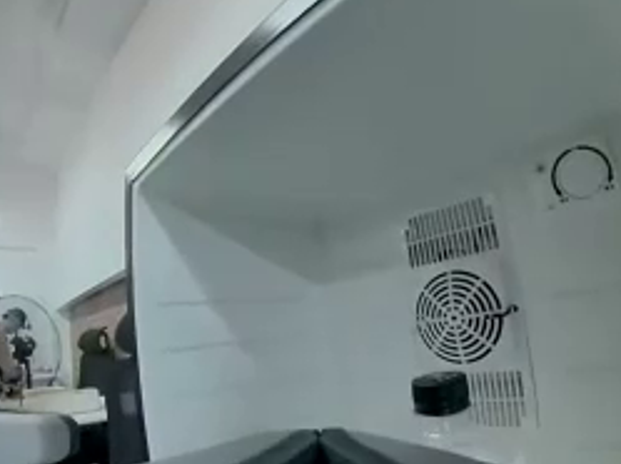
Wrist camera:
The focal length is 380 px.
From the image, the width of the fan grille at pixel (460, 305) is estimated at 0.079 m.
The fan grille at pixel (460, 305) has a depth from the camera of 0.318 m.
